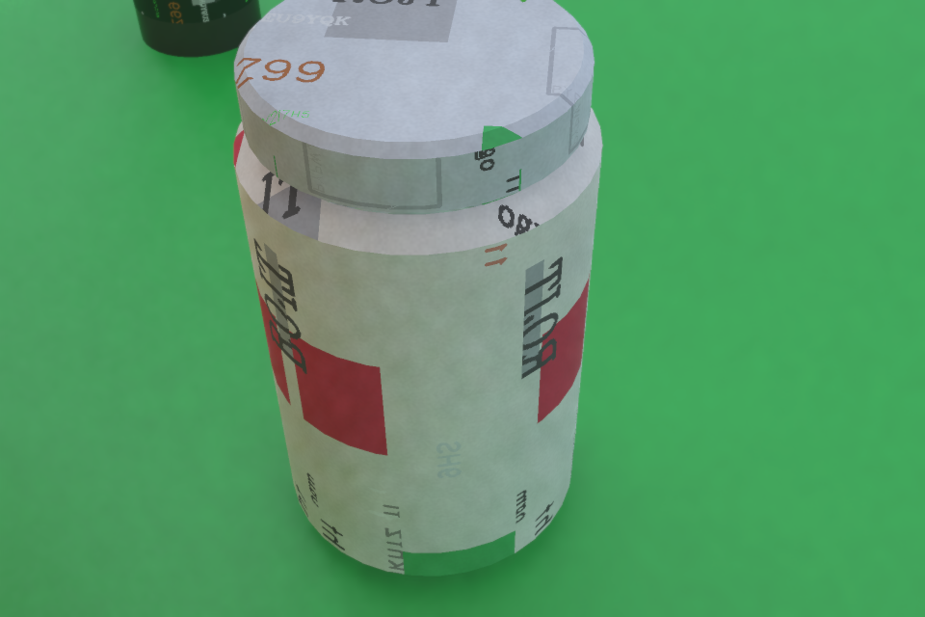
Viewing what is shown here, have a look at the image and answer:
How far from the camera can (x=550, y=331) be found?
0.711 feet

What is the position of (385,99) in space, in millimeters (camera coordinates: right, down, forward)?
(-13, -36, 188)

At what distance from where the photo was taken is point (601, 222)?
36.0 cm

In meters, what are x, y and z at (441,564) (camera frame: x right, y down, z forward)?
(-0.005, 0.059, 0.253)

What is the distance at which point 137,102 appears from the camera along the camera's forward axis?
1.362ft

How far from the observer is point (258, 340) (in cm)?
32.2

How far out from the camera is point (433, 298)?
0.20 meters

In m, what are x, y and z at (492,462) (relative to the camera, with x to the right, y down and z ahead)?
(0.006, 0.032, 0.232)

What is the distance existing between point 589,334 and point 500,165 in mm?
146

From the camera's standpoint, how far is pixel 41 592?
0.26 metres

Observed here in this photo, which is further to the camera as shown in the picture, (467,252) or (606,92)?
(606,92)

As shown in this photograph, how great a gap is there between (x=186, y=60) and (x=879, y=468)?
0.30m

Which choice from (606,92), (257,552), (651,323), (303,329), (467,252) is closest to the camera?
(467,252)

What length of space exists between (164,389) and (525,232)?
154mm

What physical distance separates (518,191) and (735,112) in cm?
24.1

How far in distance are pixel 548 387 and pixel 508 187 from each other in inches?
2.20

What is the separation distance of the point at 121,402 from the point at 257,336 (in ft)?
0.14

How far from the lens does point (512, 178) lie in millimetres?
187

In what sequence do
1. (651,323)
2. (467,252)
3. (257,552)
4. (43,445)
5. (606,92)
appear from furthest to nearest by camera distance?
(606,92) → (651,323) → (43,445) → (257,552) → (467,252)

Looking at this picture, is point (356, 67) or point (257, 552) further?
point (257, 552)

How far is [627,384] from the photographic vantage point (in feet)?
1.01

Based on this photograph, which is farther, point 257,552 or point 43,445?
point 43,445

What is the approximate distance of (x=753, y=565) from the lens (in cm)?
26.5
